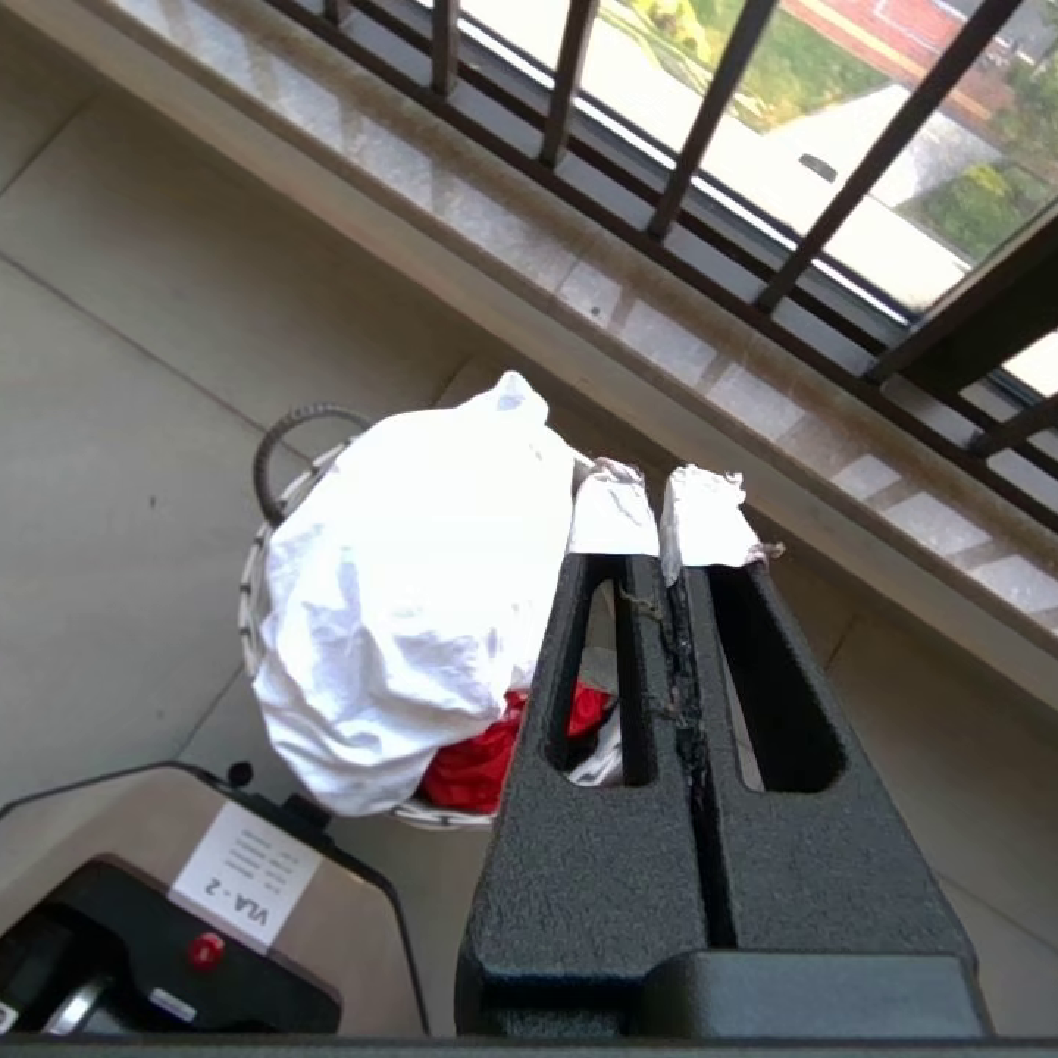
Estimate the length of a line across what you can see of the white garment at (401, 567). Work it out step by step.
True size ≈ 22.4 cm
Opposite edges: (324, 479), (508, 689)
Size in the image = √((508 - 324)² + (689 - 479)²) = 279 px
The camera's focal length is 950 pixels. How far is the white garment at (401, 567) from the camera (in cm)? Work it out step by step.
Depth = focal length · true size / size in the image = 950 · 22.4 / 279 = 76.3 cm
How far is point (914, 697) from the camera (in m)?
1.050
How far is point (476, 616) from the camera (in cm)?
71.2
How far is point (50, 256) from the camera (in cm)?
101.6
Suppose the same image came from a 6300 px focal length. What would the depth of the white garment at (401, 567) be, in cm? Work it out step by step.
Depth = focal length · true size / size in the image = 6300 · 22.4 / 279 = 505.8 cm
